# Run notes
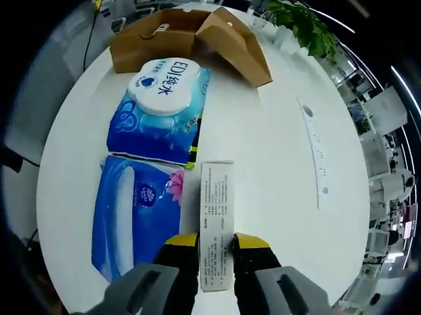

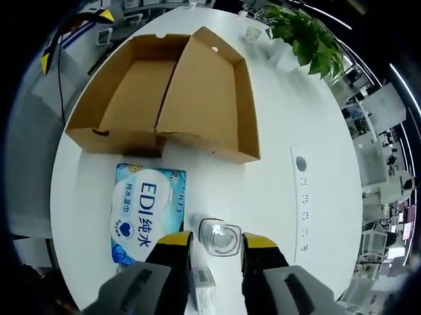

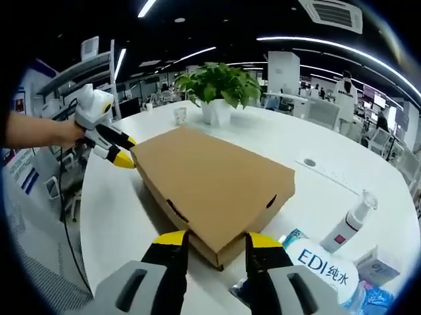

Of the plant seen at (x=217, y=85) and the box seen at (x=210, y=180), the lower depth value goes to the box.
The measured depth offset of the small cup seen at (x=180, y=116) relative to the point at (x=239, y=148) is 44 cm.
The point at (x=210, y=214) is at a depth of 12 cm.
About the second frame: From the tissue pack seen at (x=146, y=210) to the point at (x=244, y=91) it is 29 cm.
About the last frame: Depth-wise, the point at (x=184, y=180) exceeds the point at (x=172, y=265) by 10 cm.
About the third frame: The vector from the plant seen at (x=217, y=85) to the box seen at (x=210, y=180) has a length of 48 cm.
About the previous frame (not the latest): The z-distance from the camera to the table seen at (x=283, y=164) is 29 cm.
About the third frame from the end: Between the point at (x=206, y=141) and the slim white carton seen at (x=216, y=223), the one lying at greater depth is the point at (x=206, y=141).
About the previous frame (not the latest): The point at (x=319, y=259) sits 26 cm from the camera.
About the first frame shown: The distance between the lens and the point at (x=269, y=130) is 23 cm.
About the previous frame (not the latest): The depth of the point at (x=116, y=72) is 19 cm.
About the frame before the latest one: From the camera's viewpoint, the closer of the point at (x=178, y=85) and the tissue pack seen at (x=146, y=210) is the tissue pack seen at (x=146, y=210).
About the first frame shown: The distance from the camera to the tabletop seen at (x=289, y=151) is 23 cm.
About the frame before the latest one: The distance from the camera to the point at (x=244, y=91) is 27 cm.
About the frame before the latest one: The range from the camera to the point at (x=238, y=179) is 25 cm.
